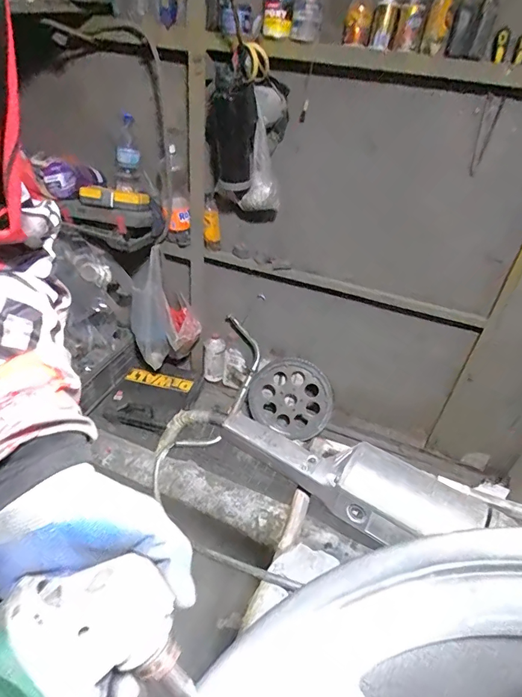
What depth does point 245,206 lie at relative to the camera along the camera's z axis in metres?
1.205

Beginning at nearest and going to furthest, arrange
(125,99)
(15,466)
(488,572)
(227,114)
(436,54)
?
1. (15,466)
2. (488,572)
3. (436,54)
4. (227,114)
5. (125,99)

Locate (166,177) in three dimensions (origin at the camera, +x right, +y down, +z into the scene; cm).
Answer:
(-27.8, -50.4, 123.9)

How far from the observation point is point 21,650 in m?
0.221

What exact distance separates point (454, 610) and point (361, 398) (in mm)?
1269

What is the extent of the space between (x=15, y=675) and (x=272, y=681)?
18.5 cm

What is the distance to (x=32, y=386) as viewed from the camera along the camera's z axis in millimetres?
293

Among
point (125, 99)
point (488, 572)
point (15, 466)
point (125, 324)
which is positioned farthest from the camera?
point (125, 324)

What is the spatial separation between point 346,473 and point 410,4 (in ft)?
3.226

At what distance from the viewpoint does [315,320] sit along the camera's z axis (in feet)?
4.465

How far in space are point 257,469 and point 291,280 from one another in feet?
2.020

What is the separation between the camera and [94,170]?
1318 mm

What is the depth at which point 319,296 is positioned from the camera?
1.315 meters

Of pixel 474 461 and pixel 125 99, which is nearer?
pixel 125 99

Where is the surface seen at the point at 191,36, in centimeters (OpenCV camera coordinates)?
(-17.4, -77.9, 104.8)

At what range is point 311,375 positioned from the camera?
56.50 inches

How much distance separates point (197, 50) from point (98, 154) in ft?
1.491

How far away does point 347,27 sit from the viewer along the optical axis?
38.10 inches

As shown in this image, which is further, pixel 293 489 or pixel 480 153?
pixel 293 489

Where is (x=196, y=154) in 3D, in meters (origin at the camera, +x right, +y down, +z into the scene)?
(-0.182, -0.551, 1.191)

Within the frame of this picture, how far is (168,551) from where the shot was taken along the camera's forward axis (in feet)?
0.931

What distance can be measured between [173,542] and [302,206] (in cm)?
155.8

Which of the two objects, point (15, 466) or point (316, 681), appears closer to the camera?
point (15, 466)
